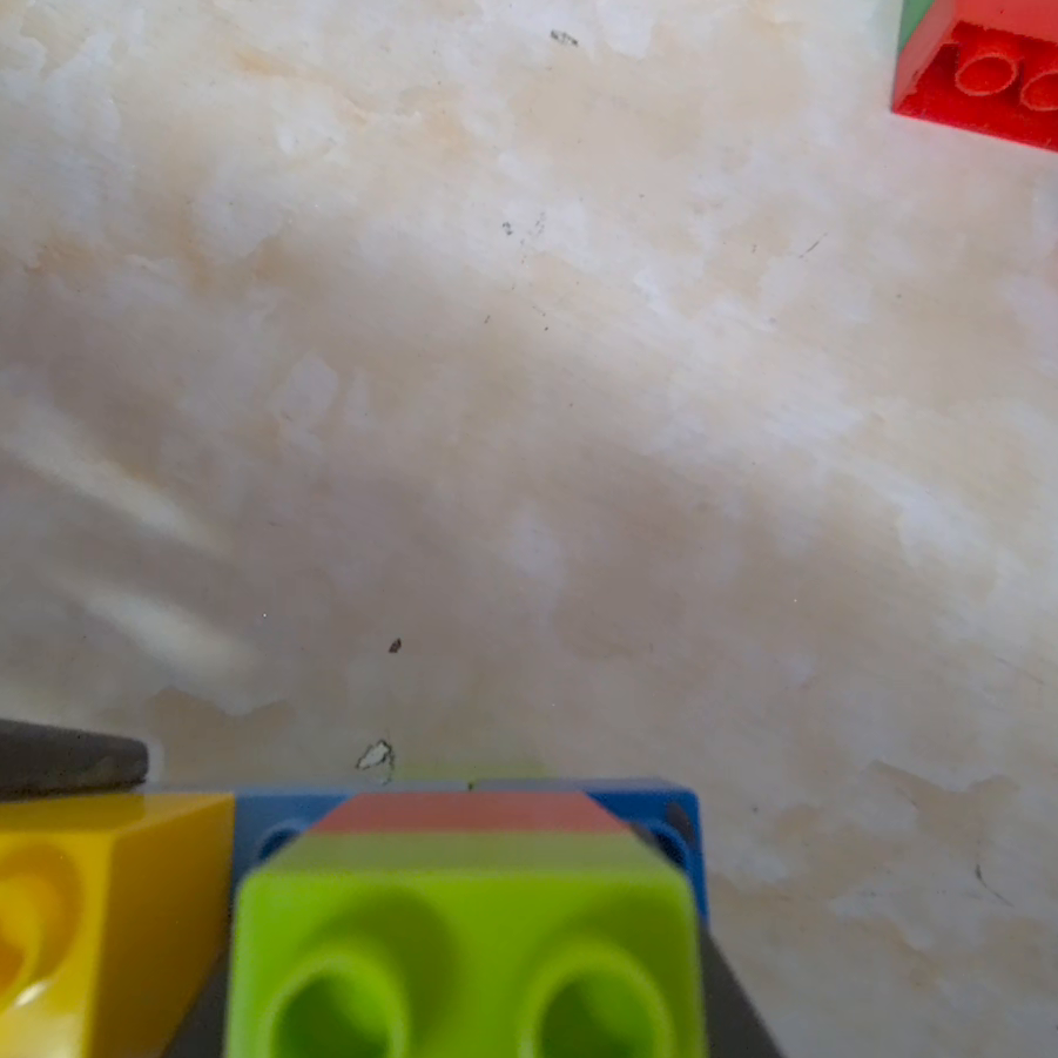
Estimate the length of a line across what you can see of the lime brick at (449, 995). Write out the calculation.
Real span ≈ 3.1 cm
Endpoints: (229, 995), (700, 995)
Span in pixels = 700 − 229 = 471 px
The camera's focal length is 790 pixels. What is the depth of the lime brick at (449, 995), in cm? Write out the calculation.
Depth = focal length × real span ÷ span in pixels = 790 × 3.1 ÷ 471 = 5.2 cm
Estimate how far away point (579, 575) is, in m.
0.175
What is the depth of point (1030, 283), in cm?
19.5
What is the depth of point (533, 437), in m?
0.185
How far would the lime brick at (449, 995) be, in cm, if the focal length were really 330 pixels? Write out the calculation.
Depth = focal length × real span ÷ span in pixels = 330 × 3.1 ÷ 471 = 2.2 cm
